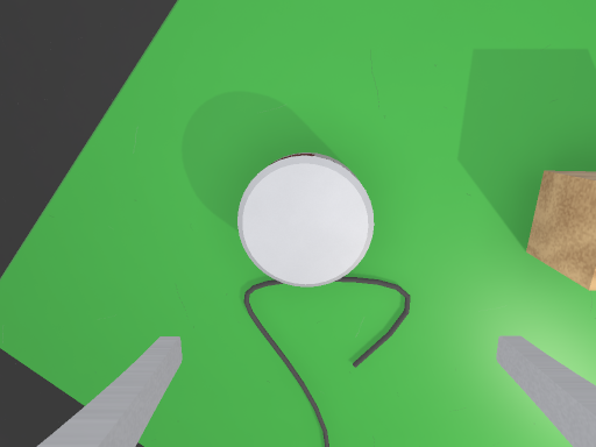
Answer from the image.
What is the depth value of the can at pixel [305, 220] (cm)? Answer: 20.0 centimetres
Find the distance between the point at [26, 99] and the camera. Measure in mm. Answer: 857 millimetres
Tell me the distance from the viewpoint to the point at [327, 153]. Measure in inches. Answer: 8.8 inches
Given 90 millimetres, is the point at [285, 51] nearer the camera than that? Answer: No
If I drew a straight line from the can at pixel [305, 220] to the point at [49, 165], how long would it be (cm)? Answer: 99.4 centimetres
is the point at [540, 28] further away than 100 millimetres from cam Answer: Yes
